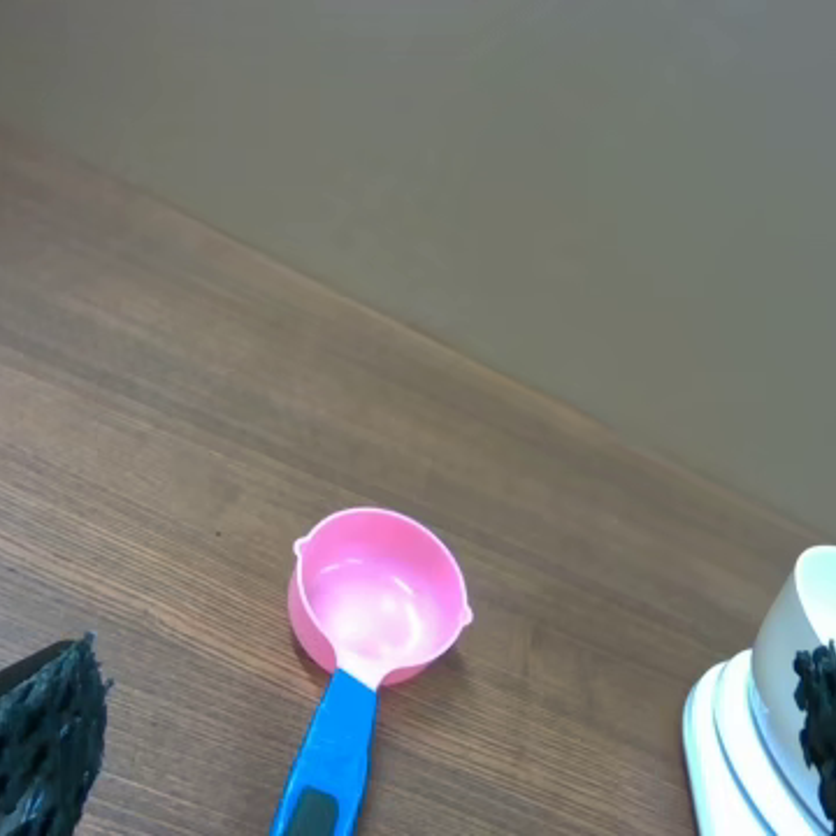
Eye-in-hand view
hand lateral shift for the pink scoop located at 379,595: Left by 1.6 inches.
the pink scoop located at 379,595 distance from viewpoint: 13.2 inches.
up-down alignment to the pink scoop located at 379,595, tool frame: Down by 5.7 inches.
